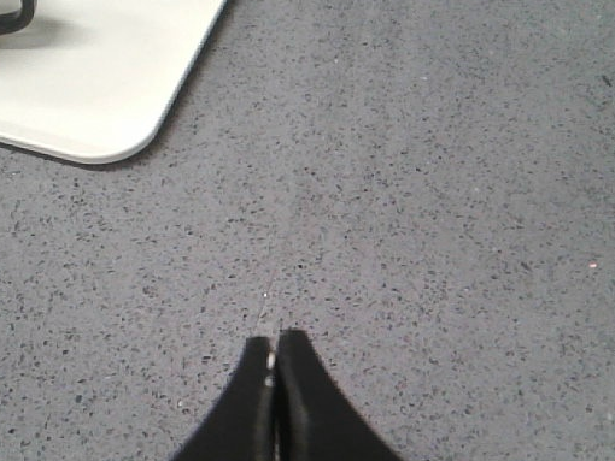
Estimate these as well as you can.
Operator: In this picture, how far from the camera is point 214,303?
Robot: 28.4 cm
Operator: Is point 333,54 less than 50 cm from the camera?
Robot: Yes
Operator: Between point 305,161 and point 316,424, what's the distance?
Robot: 26.9 cm
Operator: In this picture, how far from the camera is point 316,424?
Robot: 8.1 cm
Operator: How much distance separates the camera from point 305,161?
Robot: 34.1 cm
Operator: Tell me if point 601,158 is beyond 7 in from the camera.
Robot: Yes
